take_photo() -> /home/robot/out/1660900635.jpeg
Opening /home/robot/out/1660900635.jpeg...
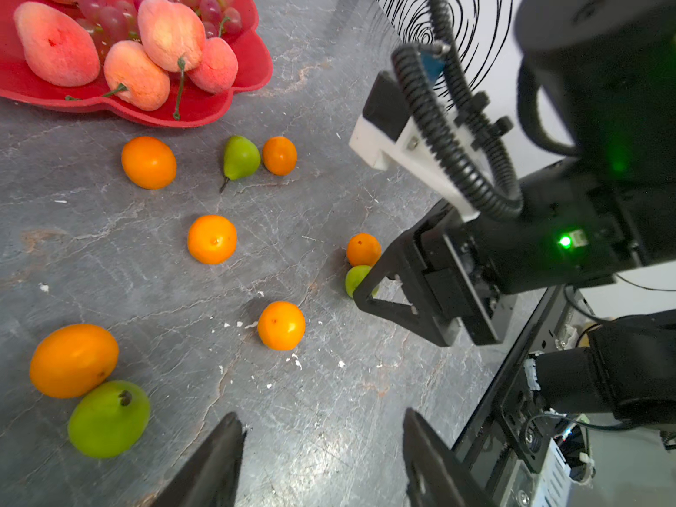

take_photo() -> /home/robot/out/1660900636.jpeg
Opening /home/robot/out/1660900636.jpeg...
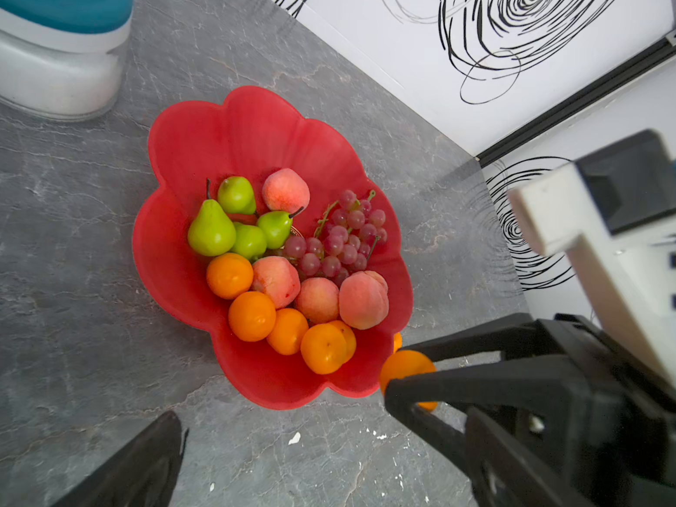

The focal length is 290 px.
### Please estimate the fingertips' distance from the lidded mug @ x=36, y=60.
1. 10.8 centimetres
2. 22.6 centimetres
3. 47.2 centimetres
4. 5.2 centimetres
2

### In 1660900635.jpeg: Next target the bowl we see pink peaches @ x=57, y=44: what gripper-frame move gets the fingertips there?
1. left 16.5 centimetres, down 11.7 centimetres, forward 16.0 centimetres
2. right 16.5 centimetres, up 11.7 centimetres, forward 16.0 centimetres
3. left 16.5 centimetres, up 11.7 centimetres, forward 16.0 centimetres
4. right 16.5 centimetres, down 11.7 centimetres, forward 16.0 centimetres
3

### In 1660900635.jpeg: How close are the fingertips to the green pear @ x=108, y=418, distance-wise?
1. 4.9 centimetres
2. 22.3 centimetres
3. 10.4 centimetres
3

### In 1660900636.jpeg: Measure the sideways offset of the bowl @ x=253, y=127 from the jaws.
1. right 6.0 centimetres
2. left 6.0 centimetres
2

